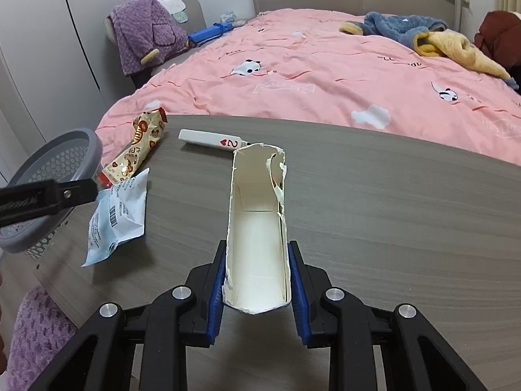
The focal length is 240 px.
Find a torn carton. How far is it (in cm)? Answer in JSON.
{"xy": [256, 285], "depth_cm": 8.8}
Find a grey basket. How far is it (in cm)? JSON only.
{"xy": [74, 156], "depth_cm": 39.6}
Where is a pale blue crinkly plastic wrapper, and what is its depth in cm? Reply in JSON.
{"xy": [118, 220], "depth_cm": 18.3}
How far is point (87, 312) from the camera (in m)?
0.156
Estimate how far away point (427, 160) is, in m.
0.219
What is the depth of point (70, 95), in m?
1.054
